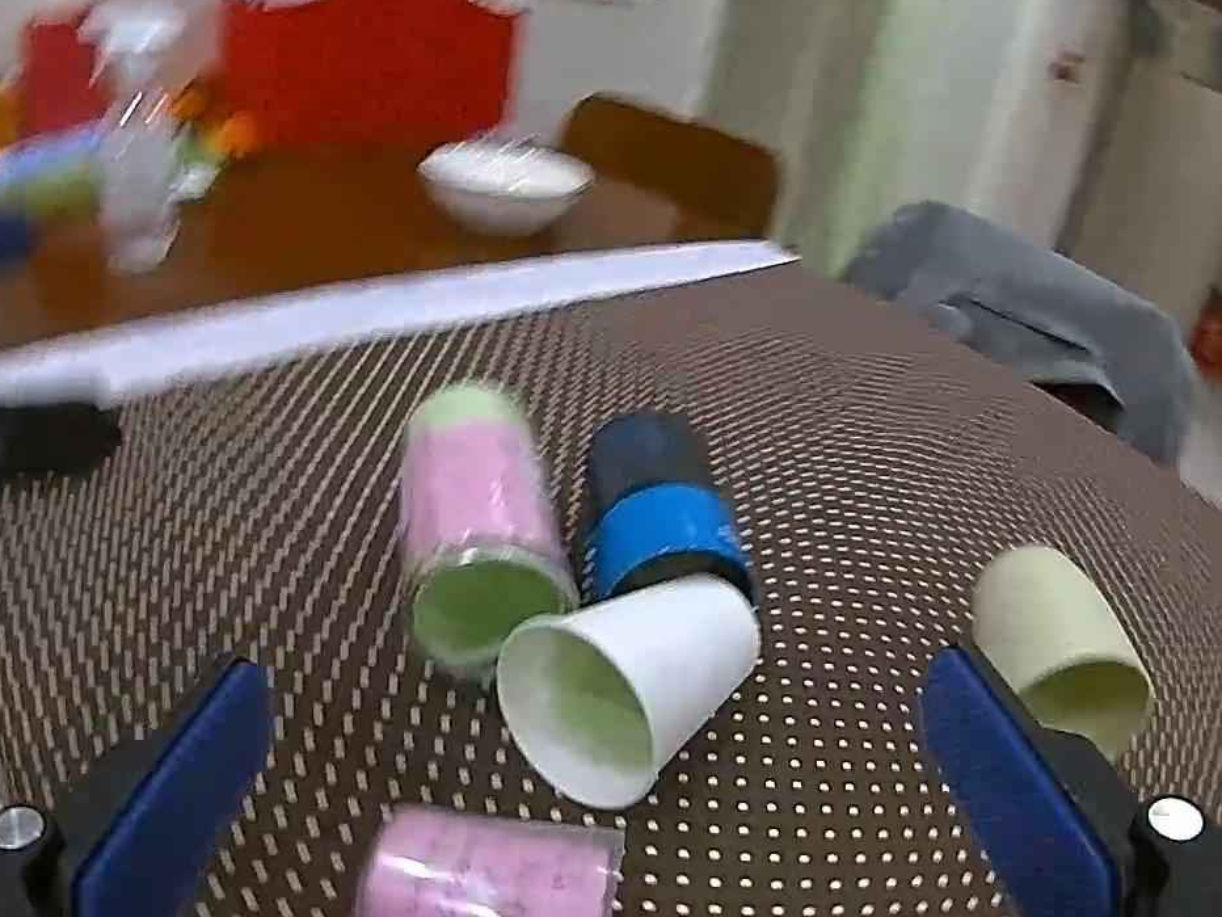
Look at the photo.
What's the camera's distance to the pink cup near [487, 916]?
17.6 centimetres
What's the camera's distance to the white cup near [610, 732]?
29.4 centimetres
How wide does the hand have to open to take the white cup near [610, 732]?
6.1 centimetres
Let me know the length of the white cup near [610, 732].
9.8 centimetres
